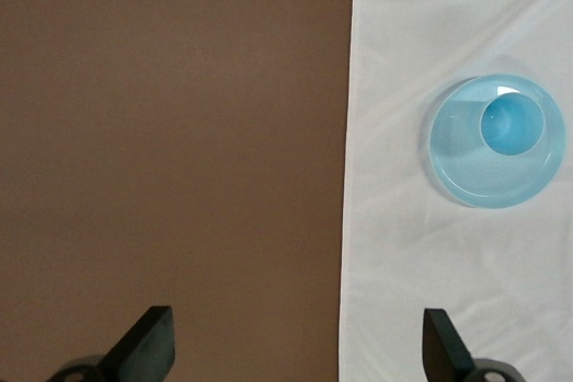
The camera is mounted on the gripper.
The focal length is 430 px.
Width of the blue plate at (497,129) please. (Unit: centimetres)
about 18.6 centimetres
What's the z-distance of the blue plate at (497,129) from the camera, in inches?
about 23.0 inches
